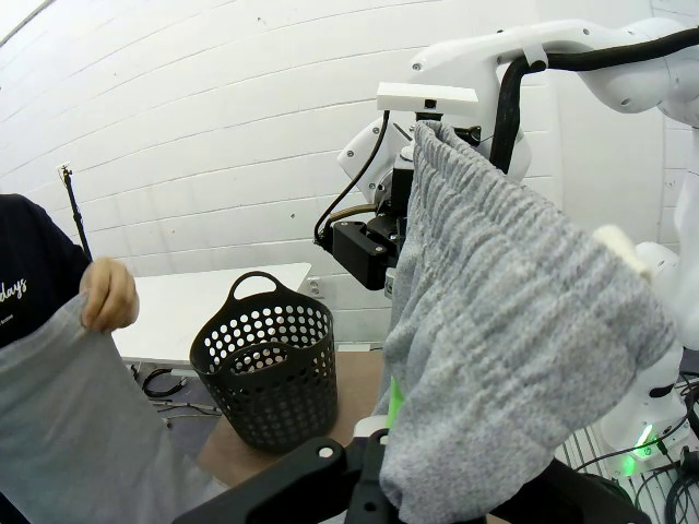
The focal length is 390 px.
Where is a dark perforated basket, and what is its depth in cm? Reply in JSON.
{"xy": [275, 371], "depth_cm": 52.8}
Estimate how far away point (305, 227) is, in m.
1.858
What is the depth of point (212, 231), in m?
1.945
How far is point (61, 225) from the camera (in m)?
2.091
